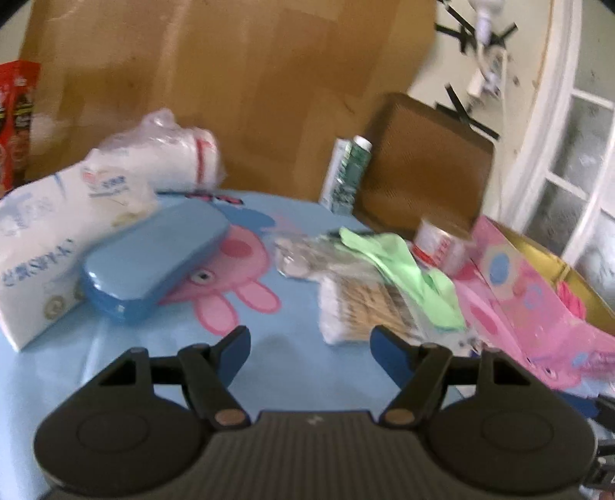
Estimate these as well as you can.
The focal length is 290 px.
The estimated depth of pixel (x=459, y=317) from the camera is 241 mm.
The camera sees pixel (x=239, y=177) at a depth of 445 mm.
The scene depth at pixel (x=439, y=72) is 430 mm.
The actual distance between pixel (x=439, y=72) and pixel (x=436, y=91) is close to 43 mm.
The estimated depth of pixel (x=527, y=140) from the camera is 553 mm.
